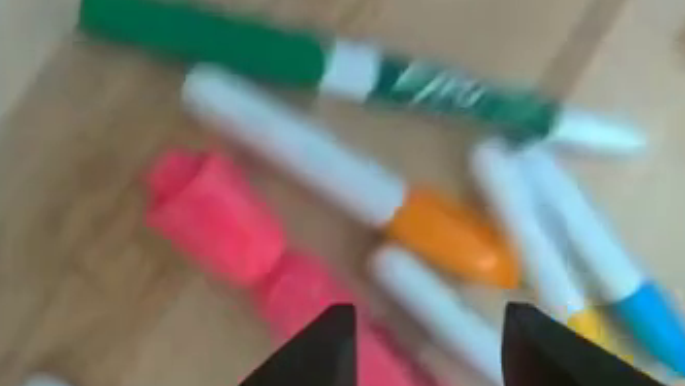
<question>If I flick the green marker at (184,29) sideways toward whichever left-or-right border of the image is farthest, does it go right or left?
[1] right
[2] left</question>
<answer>[1] right</answer>
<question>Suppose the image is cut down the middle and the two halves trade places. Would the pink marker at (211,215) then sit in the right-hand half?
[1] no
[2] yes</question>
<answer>[2] yes</answer>
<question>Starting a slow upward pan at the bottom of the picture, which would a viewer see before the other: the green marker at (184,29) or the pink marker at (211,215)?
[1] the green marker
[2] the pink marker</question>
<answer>[2] the pink marker</answer>
